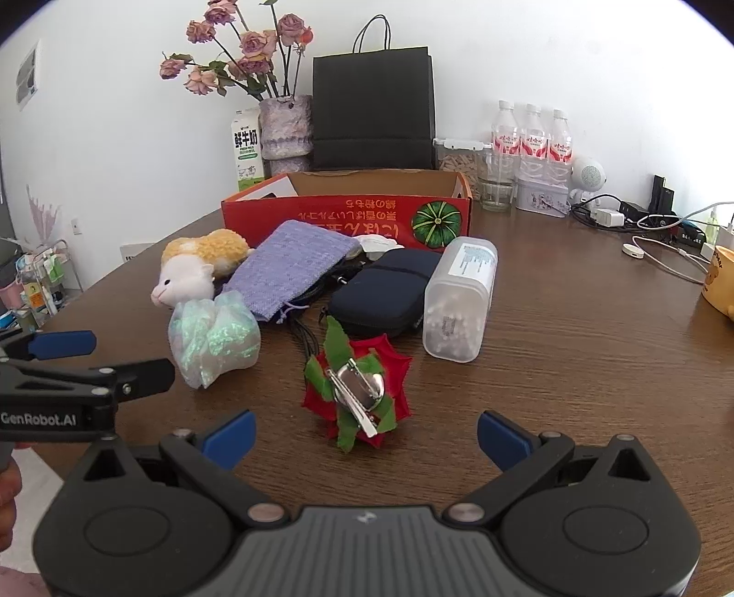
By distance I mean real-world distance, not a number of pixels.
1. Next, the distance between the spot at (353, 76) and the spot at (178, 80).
Around 24.3 inches
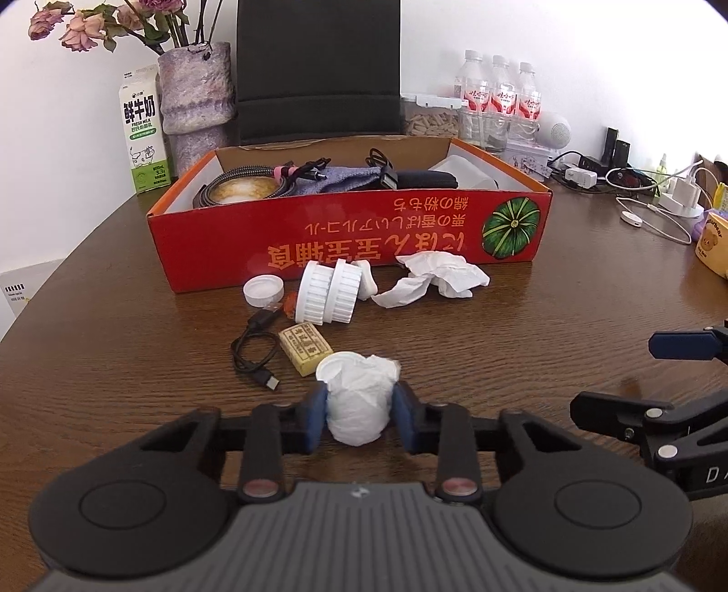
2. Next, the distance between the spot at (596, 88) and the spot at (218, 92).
Around 31.7 inches
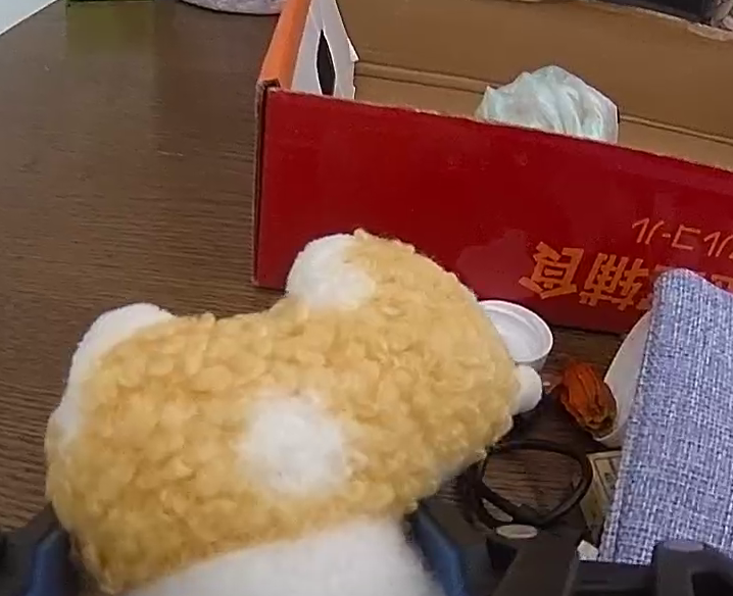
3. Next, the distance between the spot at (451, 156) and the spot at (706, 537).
Around 4.9 inches
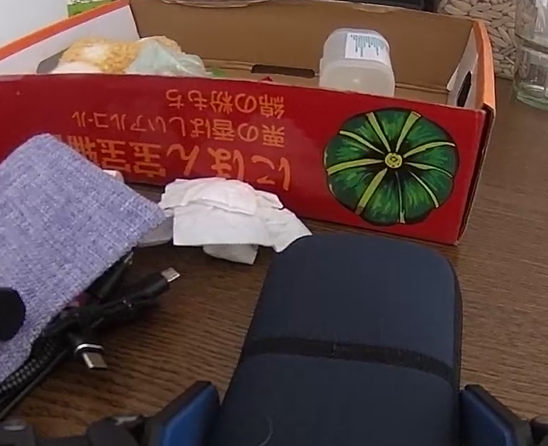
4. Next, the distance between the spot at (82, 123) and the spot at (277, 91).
Around 4.5 inches
